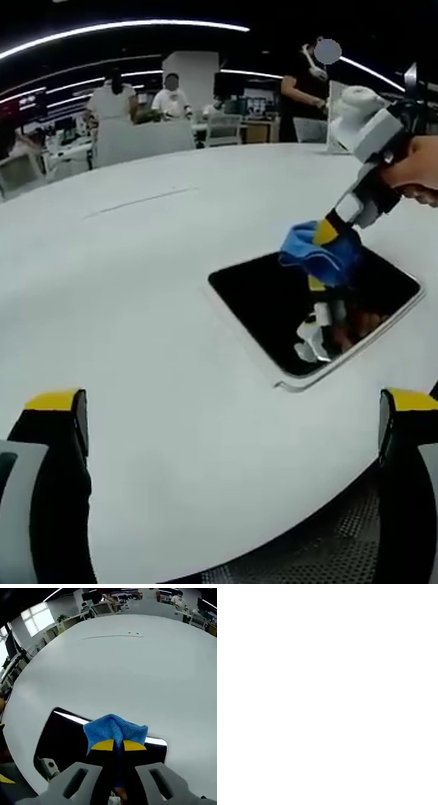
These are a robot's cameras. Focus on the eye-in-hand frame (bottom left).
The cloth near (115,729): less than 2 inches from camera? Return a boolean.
False

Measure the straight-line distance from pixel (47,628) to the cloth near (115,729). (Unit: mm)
4711 millimeters

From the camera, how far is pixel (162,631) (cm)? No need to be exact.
33 centimeters

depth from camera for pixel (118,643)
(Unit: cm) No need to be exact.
29 centimeters

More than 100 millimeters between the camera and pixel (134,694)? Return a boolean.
True

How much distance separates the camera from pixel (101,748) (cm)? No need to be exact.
8 centimeters

